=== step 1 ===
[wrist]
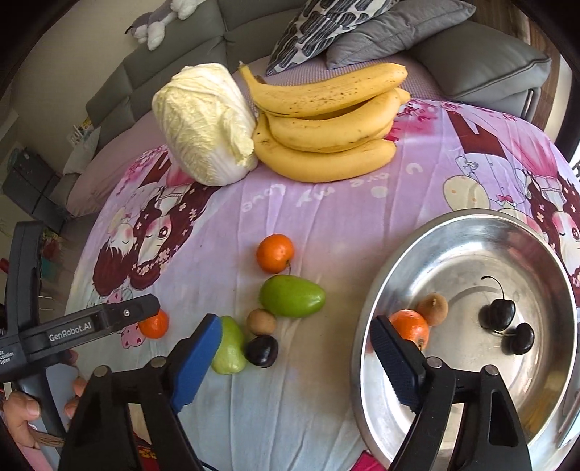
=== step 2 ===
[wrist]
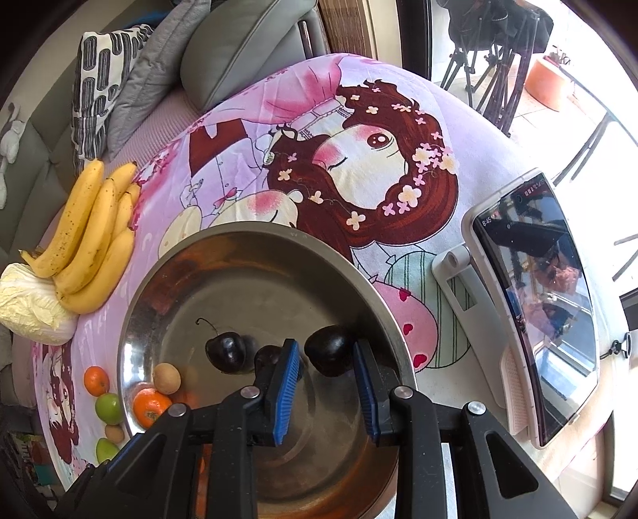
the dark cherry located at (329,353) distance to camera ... 4.7 inches
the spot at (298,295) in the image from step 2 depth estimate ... 6.3 inches
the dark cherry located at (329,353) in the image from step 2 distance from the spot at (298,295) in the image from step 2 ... 2.0 inches
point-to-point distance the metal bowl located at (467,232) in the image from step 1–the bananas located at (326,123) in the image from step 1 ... 6.7 inches
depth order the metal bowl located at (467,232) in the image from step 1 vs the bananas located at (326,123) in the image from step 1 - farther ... the bananas
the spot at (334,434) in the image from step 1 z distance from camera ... 5.2 inches
